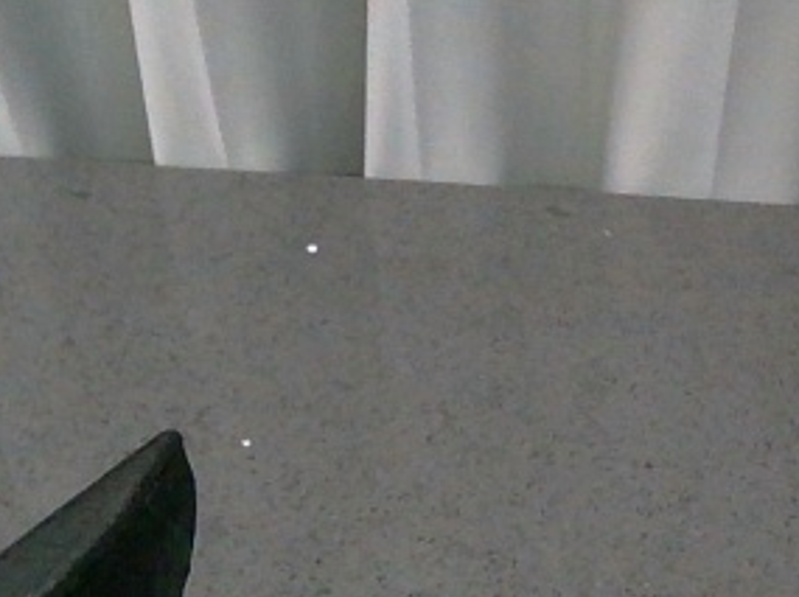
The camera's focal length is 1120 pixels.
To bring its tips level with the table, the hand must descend 260 millimetres.
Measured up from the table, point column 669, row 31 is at 113 millimetres.
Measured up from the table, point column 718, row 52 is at 102 millimetres.
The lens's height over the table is 331 millimetres.
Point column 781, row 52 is 101 millimetres above the table.
